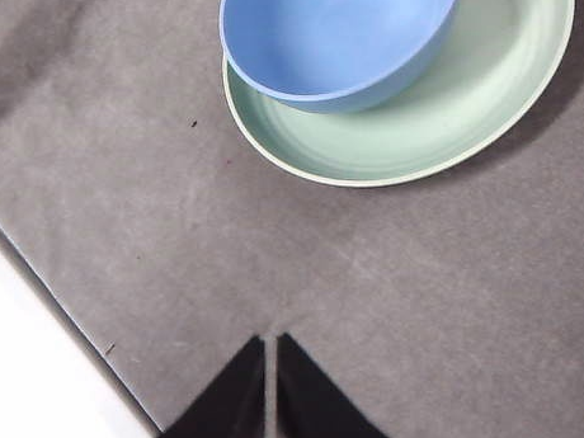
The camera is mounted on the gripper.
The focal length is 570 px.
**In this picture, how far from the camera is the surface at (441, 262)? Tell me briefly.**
It's about 303 millimeters away.

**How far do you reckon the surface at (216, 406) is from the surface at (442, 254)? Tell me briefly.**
I get 233 millimeters.

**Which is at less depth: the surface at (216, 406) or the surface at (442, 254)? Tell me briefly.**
That's the surface at (216, 406).

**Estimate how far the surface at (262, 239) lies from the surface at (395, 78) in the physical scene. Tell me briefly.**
Best guess: 121 millimeters.

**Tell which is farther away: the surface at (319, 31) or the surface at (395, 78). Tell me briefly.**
It's the surface at (319, 31).

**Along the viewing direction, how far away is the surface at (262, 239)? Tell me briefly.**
That's 344 millimeters.

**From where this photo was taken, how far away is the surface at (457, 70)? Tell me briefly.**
328 millimeters, roughly.

